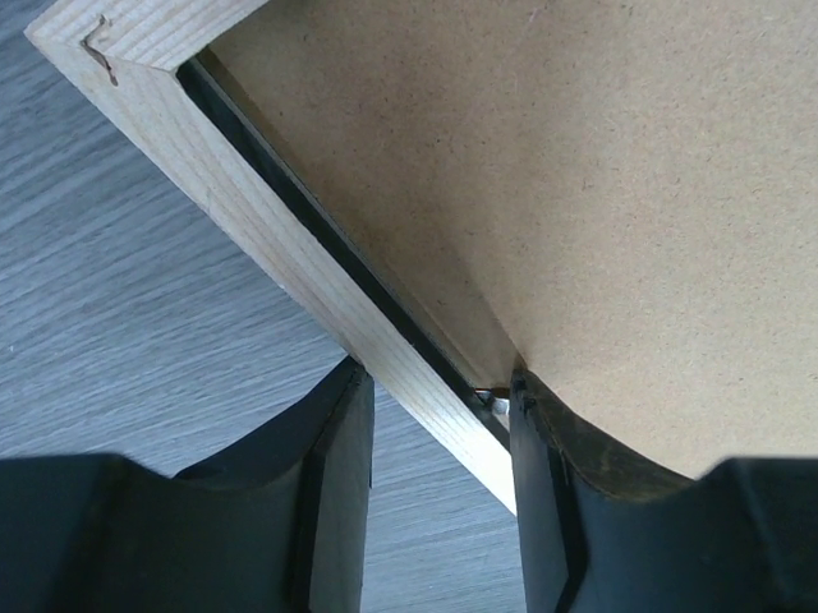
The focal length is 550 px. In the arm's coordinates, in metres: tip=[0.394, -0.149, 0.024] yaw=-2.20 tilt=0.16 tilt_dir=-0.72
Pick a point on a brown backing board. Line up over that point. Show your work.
Brown backing board: pixel (663, 192)
Spot straight below the gripper: (446, 375)
Gap right in the picture ~ 0.045 m
Gap up in the picture ~ 0.055 m
Picture right, in the arm's axes = (cos(yaw), sin(yaw)) = (cos(-2.20), sin(-2.20)) = (-0.589, -0.808)
Picture up, in the arm's axes = (-sin(yaw), cos(yaw)) = (0.808, -0.589)
Move = gap right * picture right + gap up * picture up = 0.045 * (-0.589, -0.808) + 0.055 * (0.808, -0.589) = (0.018, -0.069) m
Target = tip + move = (0.394, -0.149) + (0.018, -0.069) = (0.412, -0.218) m
Length of the move = sqrt(0.018**2 + (-0.069)**2) = 0.071 m
Lined up before moving (within 0.02 m)? 0.071 >= 0.02, so no
